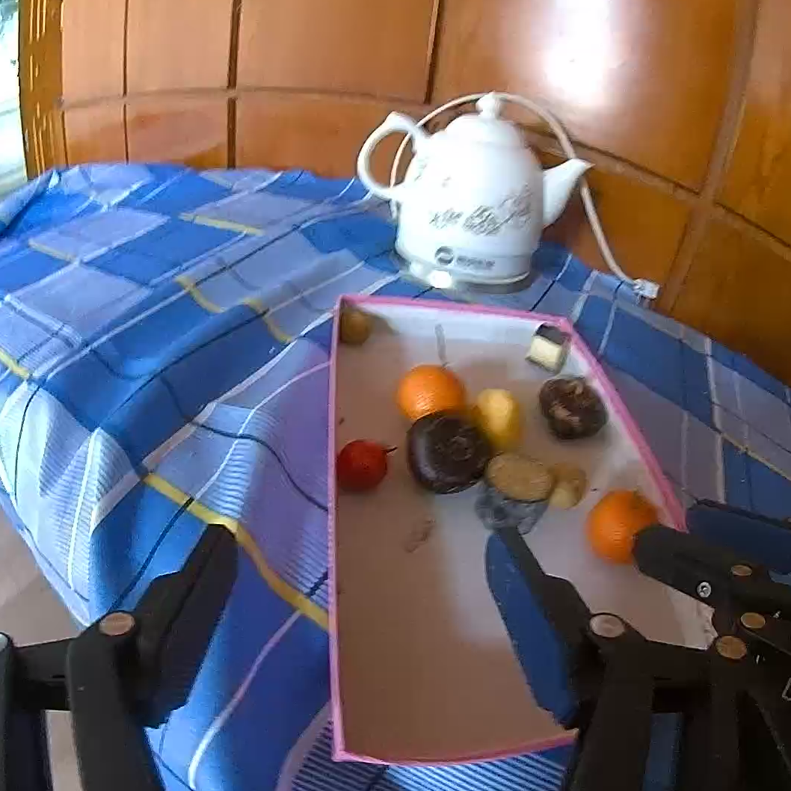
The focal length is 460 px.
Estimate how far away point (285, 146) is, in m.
0.681
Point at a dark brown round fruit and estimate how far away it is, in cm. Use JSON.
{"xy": [448, 454], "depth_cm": 23.0}
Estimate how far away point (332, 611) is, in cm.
15.6
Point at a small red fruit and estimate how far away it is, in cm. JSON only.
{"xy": [361, 463], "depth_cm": 22.5}
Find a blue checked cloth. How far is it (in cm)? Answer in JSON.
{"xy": [124, 339], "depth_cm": 31.4}
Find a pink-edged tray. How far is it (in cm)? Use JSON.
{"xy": [428, 683], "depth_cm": 16.3}
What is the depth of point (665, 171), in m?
0.409
